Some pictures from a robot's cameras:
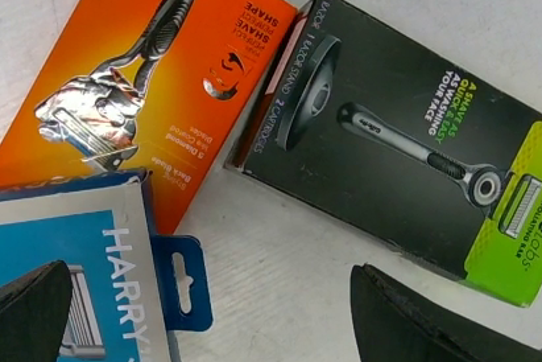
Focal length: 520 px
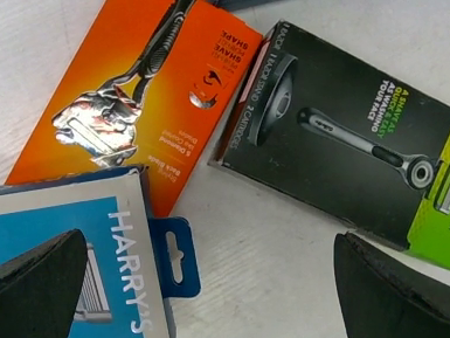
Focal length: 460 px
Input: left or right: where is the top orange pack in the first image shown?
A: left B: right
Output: A
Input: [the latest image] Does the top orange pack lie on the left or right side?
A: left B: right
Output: A
